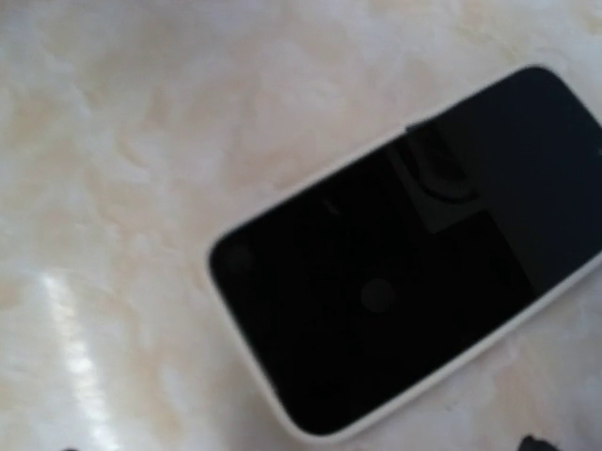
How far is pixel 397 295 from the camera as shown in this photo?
145 mm

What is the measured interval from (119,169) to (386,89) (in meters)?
0.104

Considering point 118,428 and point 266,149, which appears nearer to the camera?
point 118,428

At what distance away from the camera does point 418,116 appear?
0.172 meters

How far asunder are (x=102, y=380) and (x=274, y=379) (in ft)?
0.190

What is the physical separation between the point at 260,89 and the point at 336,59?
0.032 metres

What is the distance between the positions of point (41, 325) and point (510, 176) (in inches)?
6.69

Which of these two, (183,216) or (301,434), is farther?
(183,216)

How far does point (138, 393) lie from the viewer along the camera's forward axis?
146mm

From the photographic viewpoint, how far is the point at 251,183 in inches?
6.55

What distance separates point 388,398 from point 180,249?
0.273 feet

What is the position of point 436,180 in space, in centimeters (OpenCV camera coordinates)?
(4.7, -1.5, 15.6)

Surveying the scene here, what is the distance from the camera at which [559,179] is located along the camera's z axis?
154 mm

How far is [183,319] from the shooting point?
153mm

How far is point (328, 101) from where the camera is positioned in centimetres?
17.5

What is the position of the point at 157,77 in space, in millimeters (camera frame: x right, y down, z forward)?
(-55, -59, 182)

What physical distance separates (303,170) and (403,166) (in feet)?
0.114

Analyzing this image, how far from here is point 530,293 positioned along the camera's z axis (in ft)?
0.475

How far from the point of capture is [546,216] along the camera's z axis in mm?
151

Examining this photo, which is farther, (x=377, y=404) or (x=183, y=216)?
(x=183, y=216)

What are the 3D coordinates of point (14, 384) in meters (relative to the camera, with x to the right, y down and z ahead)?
(-0.098, 0.055, 0.148)
